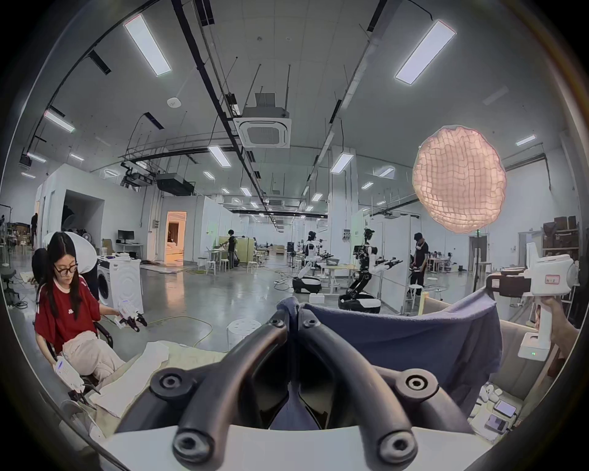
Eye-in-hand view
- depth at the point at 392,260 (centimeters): 255
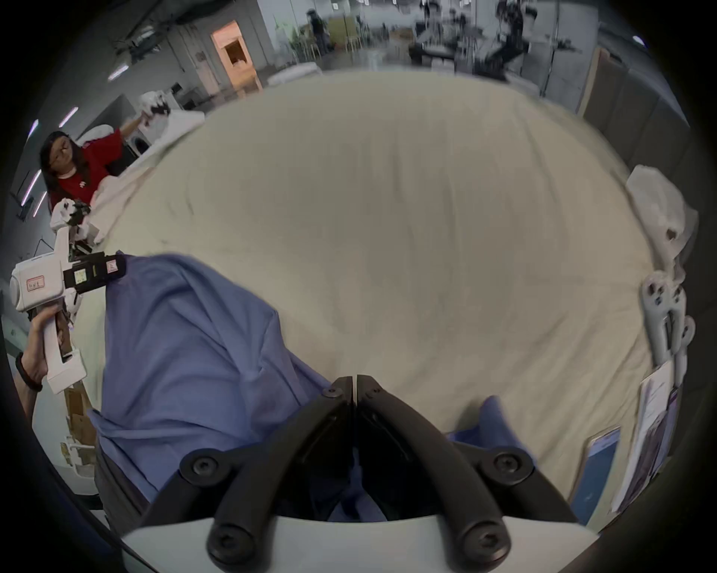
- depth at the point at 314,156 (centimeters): 24
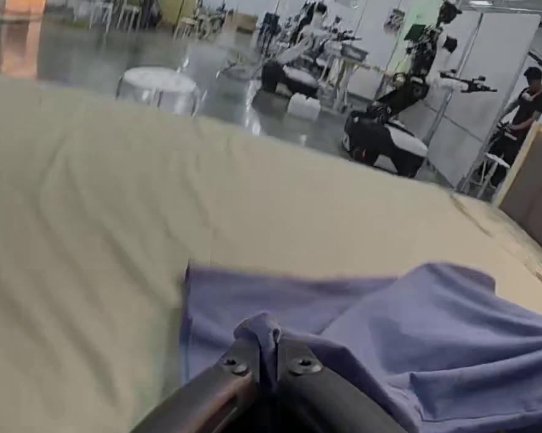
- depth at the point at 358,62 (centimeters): 387
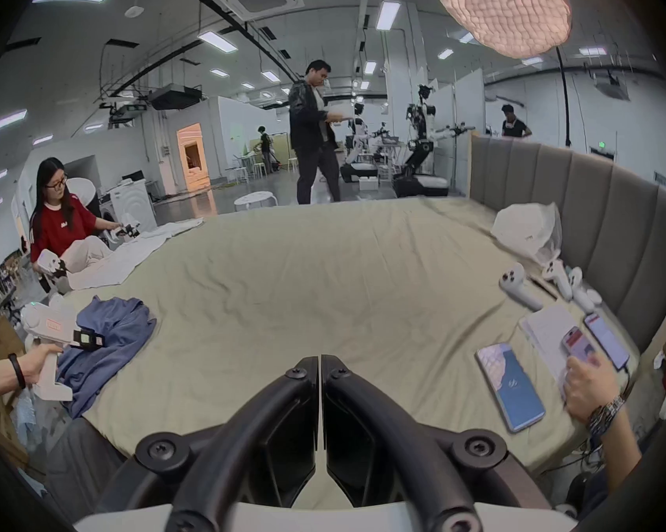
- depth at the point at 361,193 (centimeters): 334
